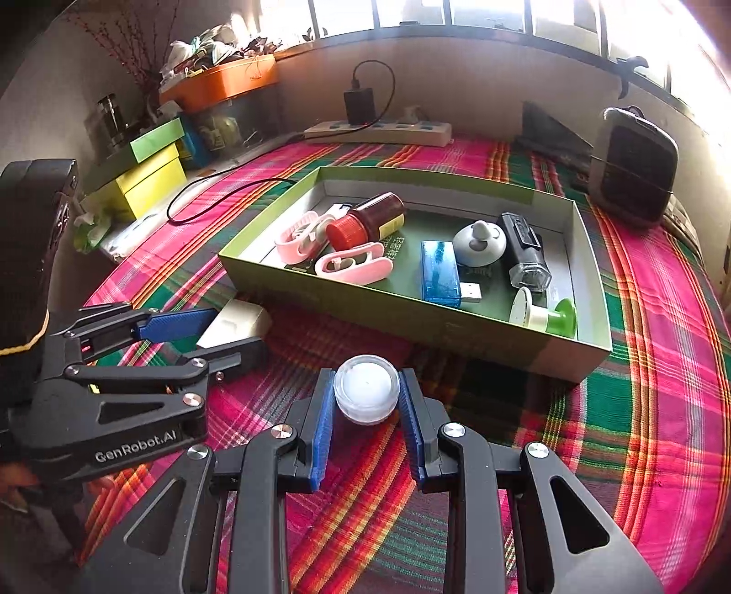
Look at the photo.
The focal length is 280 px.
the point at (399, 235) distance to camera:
21 cm
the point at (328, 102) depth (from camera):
48 cm
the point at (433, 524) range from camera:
9 cm
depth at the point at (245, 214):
28 cm
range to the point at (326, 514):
10 cm
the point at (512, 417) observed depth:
12 cm
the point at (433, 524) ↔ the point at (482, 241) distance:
16 cm
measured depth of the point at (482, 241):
17 cm
